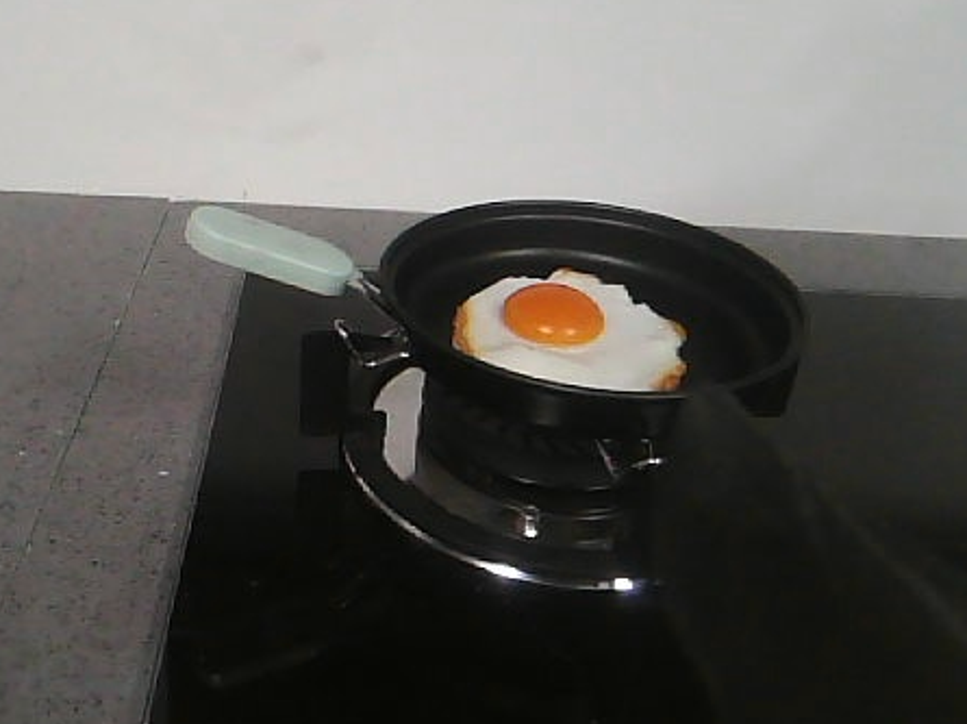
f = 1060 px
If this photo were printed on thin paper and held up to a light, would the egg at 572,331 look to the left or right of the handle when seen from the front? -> Right
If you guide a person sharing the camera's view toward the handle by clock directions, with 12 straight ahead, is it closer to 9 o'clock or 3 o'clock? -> 9 o'clock
